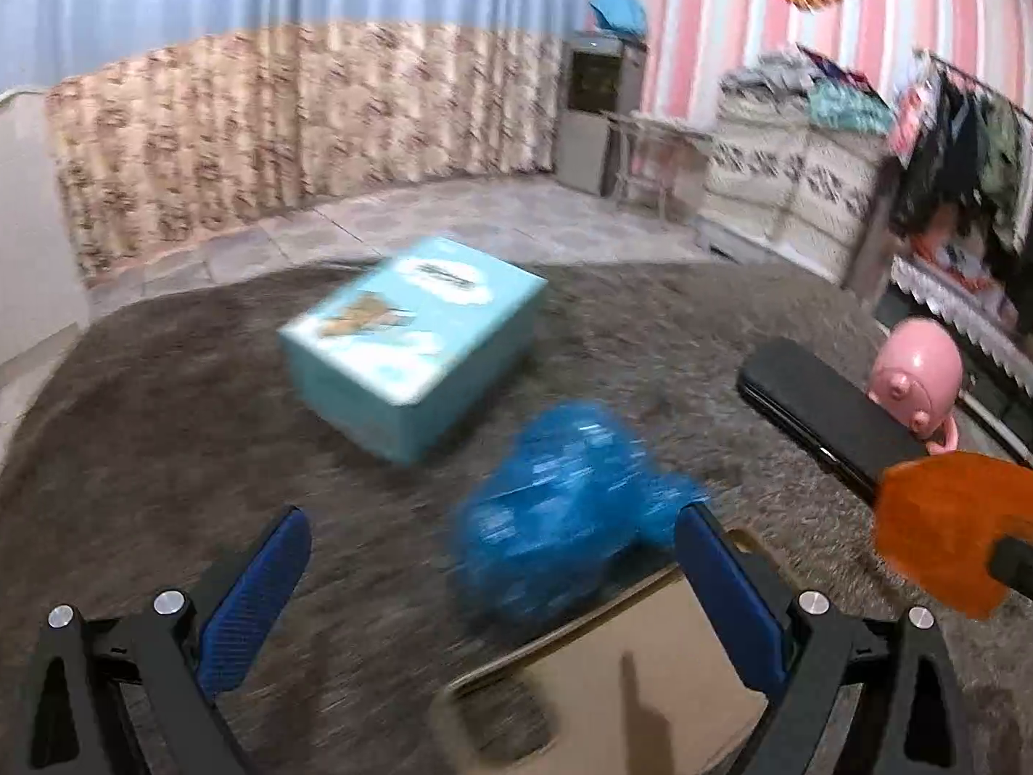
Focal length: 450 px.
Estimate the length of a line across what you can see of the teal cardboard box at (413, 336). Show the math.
Actual size ≈ 11.8 cm
Opposite edges: (322, 418), (501, 260)
Apparent size = √((501 - 322)² + (418 - 260)²) = 239 px
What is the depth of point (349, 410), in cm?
18.0
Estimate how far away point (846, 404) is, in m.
0.221
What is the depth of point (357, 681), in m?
0.119
